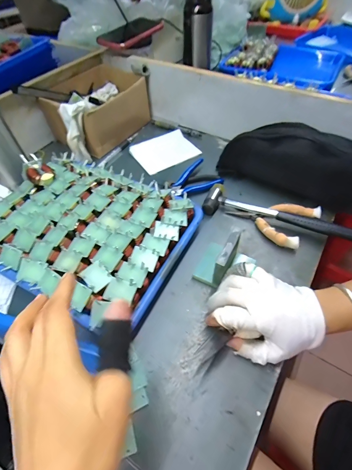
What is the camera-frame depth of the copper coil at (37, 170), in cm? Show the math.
Edge pixels: (19, 155), (51, 182)
True size across the line of sight ≈ 7.3 cm
Size in the image = √((51 − 19)² + (182 − 155)²) = 42 px
Focal length ≈ 260 px
Depth = focal length × true size / size in the image = 260 × 7.3 / 42 = 45.2 cm
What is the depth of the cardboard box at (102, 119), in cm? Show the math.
Edge pixels: (51, 130), (146, 84)
True size across the line of sight ≈ 24.3 cm
Size in the image = √((146 − 51)² + (130 − 84)²) = 106 px
Depth = focal length × true size / size in the image = 260 × 24.3 / 106 = 59.6 cm
